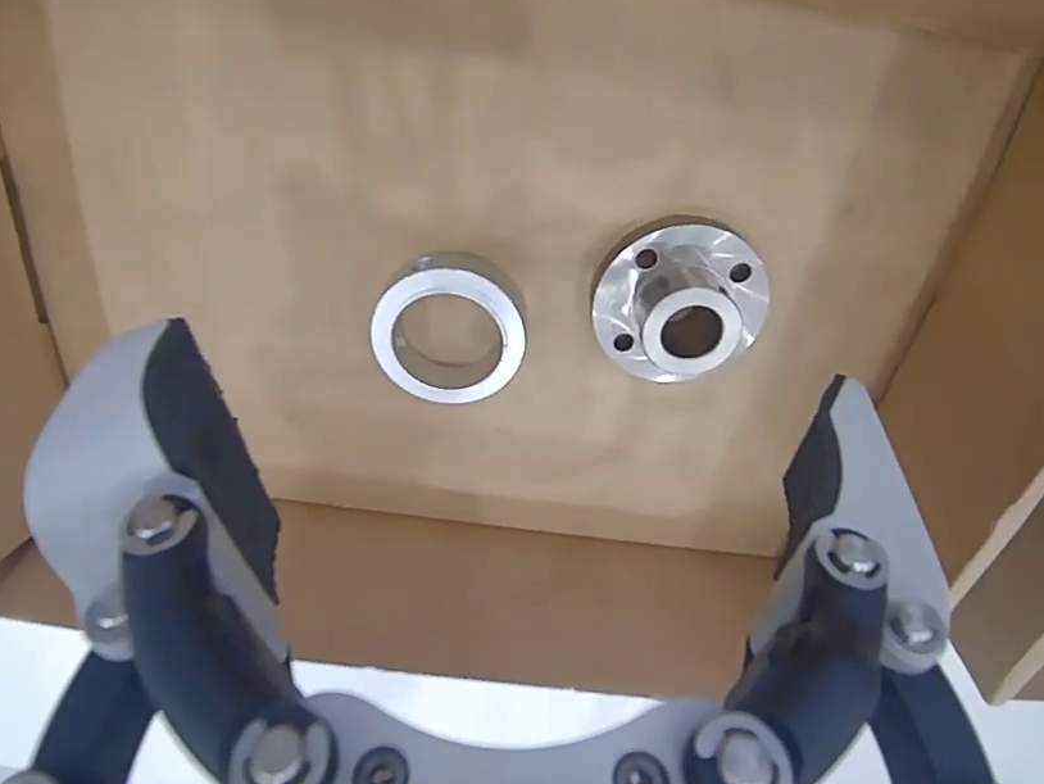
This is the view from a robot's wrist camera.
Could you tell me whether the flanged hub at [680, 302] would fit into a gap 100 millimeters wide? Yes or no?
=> Yes
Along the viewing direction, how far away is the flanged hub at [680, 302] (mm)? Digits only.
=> 177
